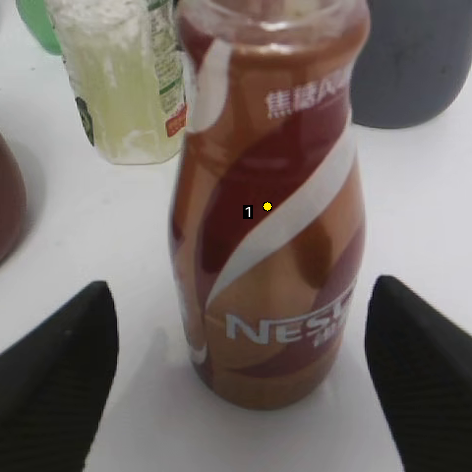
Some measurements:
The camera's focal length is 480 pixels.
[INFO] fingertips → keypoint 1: 3.4cm.
